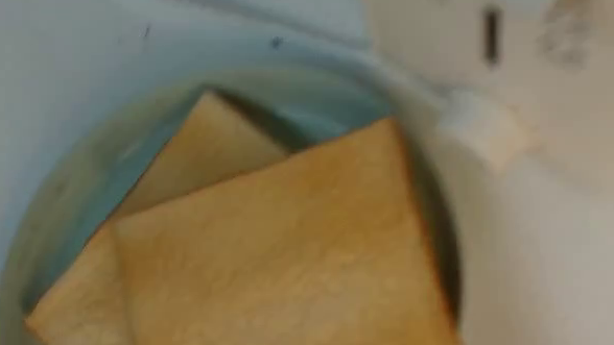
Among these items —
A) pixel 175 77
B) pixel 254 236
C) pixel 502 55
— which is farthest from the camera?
pixel 175 77

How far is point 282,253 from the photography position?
0.313 meters

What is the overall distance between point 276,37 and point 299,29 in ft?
0.033

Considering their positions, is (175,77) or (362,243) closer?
(362,243)

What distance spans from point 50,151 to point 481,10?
219 millimetres

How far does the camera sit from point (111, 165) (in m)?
0.391

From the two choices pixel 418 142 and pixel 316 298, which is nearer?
pixel 316 298

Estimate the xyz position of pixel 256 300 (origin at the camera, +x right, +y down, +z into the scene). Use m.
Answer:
(-0.017, 0.042, 0.310)

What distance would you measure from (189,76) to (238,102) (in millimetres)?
28

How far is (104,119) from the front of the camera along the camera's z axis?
1.289 feet

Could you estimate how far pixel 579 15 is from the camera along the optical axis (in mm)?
228

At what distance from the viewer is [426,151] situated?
350mm

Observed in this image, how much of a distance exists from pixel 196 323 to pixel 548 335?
0.124 m

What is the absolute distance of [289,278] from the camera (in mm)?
309

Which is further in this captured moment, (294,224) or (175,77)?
(175,77)

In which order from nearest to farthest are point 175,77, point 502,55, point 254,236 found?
point 502,55 < point 254,236 < point 175,77

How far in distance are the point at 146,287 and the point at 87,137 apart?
93 mm

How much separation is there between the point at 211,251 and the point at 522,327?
0.114 metres

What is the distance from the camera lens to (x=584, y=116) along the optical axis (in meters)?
0.270

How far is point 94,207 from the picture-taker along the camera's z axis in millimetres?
388

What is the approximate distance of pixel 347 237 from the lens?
0.307 m

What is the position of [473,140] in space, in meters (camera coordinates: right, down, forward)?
(0.054, -0.010, 0.308)

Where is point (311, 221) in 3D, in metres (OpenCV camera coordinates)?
(0.002, 0.016, 0.313)
